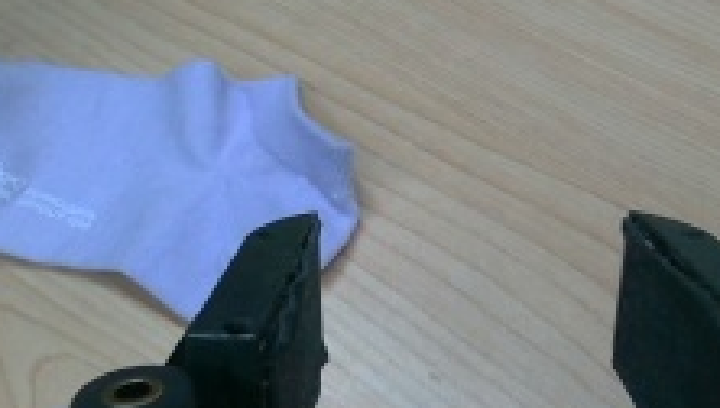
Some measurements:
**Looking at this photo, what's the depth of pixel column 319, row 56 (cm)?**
About 26.1 cm

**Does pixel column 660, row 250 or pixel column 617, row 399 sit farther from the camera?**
Pixel column 617, row 399

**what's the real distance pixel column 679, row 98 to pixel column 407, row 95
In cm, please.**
About 8.8 cm

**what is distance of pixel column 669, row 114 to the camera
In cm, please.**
About 21.4 cm

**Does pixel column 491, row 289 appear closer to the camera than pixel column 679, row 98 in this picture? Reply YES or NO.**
YES

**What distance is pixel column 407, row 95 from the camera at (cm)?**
About 24.0 cm

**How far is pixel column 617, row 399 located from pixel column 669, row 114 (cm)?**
About 9.8 cm

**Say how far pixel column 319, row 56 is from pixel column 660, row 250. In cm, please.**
About 19.1 cm

